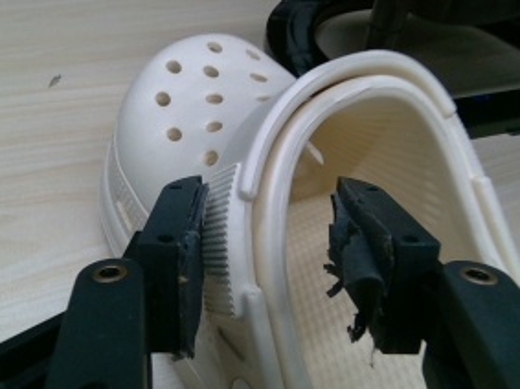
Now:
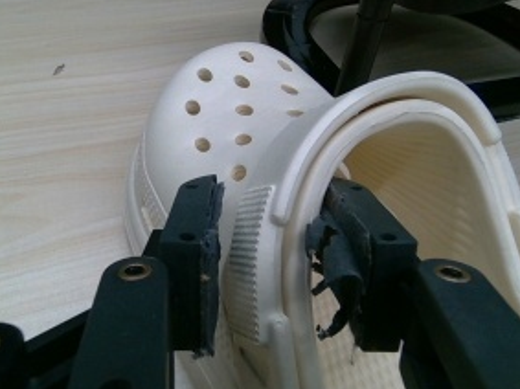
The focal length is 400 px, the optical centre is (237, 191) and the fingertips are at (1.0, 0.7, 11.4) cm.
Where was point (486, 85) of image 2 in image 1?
[500, 95]
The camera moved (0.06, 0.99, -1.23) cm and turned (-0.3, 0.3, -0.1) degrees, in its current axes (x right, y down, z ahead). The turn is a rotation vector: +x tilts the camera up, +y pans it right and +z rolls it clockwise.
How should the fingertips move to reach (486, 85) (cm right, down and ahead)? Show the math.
Match in image 1: (500, 95)
Lens distortion: small
Corrected for the turn = (500, 95) rotated by (0.3, -0.3, 0.1) degrees = (498, 94)
Disparity in x = 498 - 486 = 12 px
Pixels from centre = 498 - 237 = 261 px
Depth = (focal length · move right - pixels from centre · move ahead) / disparity = (400 · 0.06 - 261 · (-1.23)) / 12 = (24 - (-321.03)) / 12 = 345.03 / 12 = 28.8 cm
Right of the camera ≈ 18.1 cm
Down from the camera ≈ -7.7 cm
Offset = (right, down, depth) - fingertips = (18.1, -7.7, 28.8) - (1.0, 0.7, 11.4) = (17.1, -8.4, 17.4) cm
Between the fingers? no
